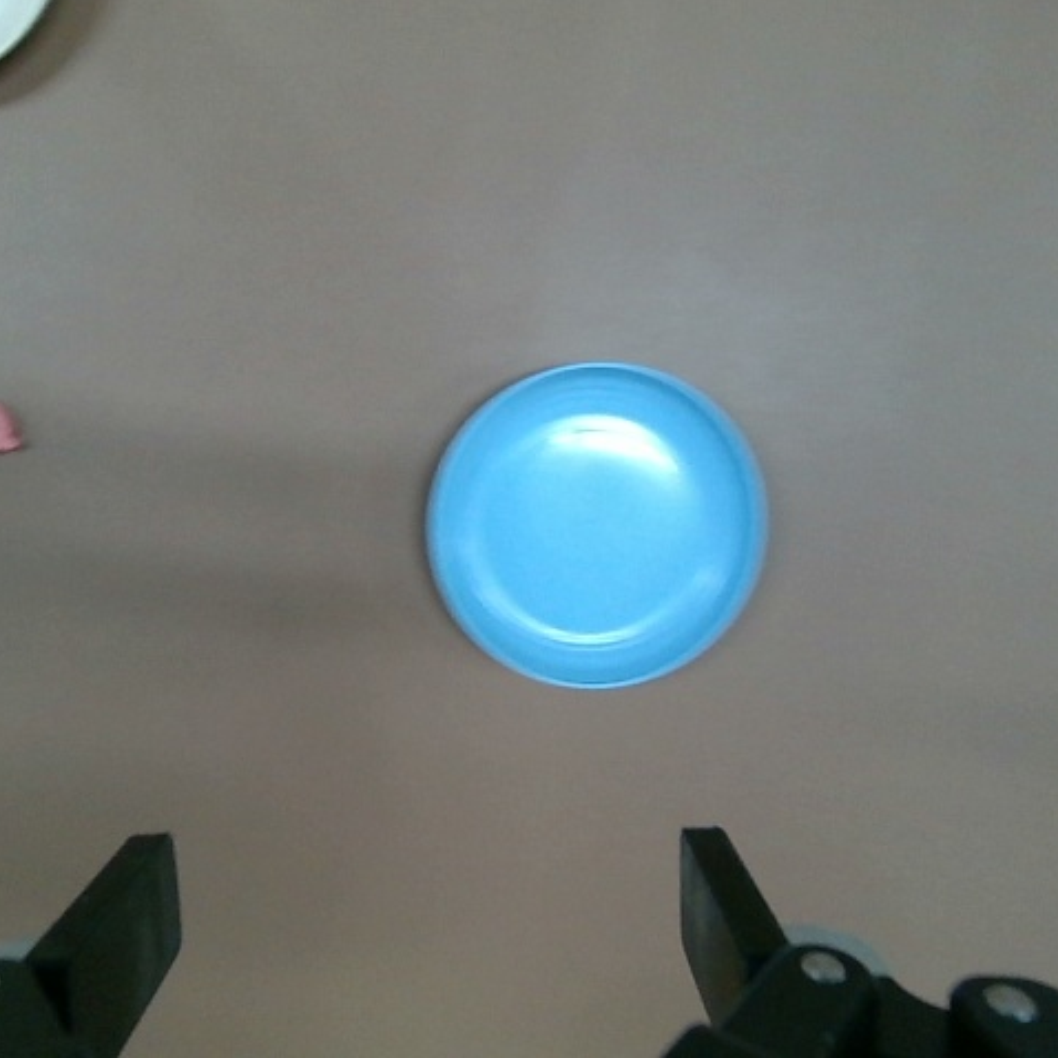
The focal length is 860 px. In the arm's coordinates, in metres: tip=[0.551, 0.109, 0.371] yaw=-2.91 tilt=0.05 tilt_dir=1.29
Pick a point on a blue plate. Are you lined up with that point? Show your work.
Blue plate: at (598, 505)
Going straight down, the gripper lands at: (477, 535)
Gap right in the image ≈ 0.074 m
Gap up in the image ≈ 0.017 m
Image right, in the arm's axes = (cos(yaw), sin(yaw)) = (cos(-2.91), sin(-2.91)) = (-0.973, -0.230)
Image up, in the arm's axes = (-sin(yaw), cos(yaw)) = (0.230, -0.973)
Move = gap right × image right + gap up × image up = 0.074 × (-0.973, -0.230) + 0.017 × (0.230, -0.973) = (-0.068, -0.034) m
New position = tip + move = (0.551, 0.109) + (-0.068, -0.034) = (0.483, 0.075) m
Length of the move = √((-0.068)² + (-0.034)²) = 0.076 m
Lined up (within 0.02 m)? 0.076 ≥ 0.02, so no
